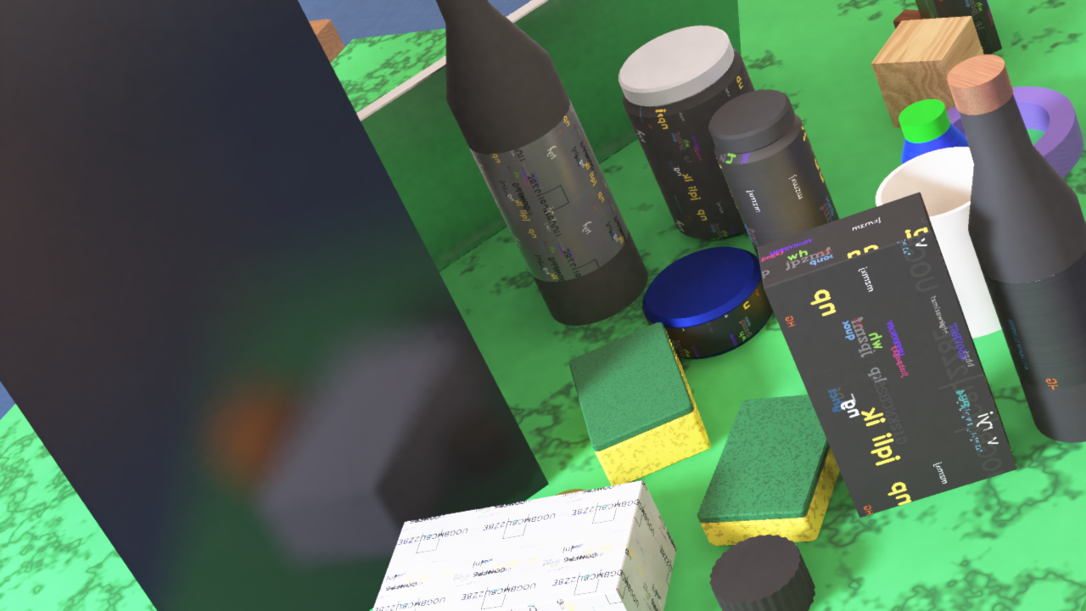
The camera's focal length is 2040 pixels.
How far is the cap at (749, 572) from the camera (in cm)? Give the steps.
Real size ≈ 5.4 cm
Edge pixels: (712, 572), (808, 572)
Apparent size = 808 − 712 = 96 px
Distance = focal length × real size ÷ apparent size = 2040 × 5.4 ÷ 96 = 114.8 cm
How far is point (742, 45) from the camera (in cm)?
169.1
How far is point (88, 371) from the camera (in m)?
1.14
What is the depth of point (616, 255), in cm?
142.5
